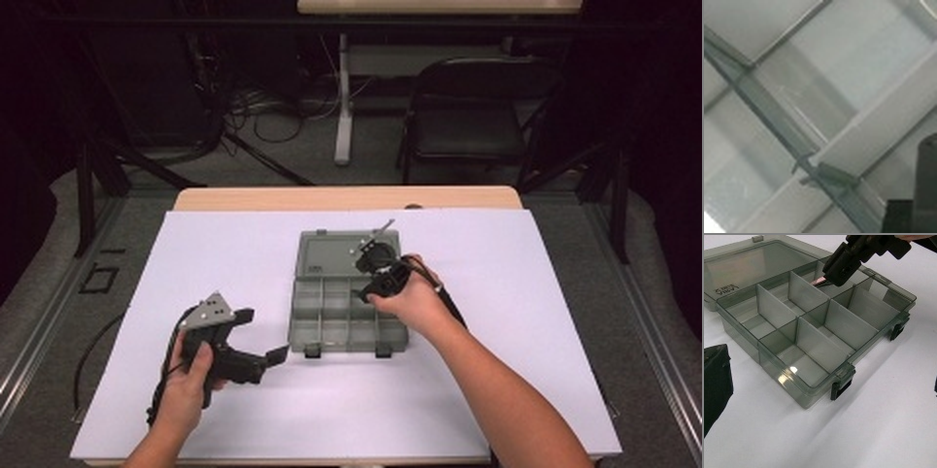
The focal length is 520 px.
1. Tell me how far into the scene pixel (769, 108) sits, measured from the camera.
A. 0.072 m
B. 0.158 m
B
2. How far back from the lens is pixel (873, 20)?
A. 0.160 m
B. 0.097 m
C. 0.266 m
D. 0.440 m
A
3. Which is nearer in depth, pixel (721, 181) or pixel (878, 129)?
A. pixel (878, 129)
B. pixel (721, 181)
A
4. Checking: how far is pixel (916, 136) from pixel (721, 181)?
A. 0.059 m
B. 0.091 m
A
